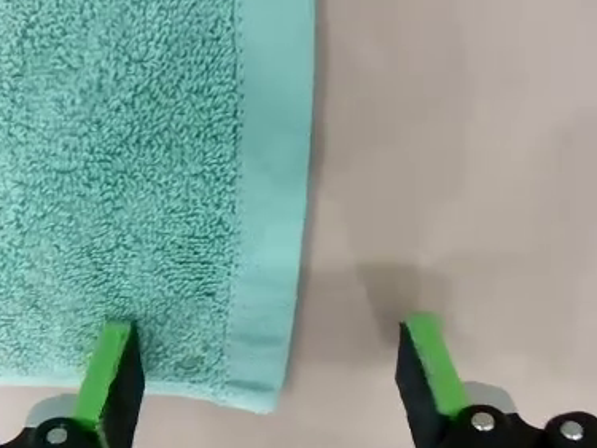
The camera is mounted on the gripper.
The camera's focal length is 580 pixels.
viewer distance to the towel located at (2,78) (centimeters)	12
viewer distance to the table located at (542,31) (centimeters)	12
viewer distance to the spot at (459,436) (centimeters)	10
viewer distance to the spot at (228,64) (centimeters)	12
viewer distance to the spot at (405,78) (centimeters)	13
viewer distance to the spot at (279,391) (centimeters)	16
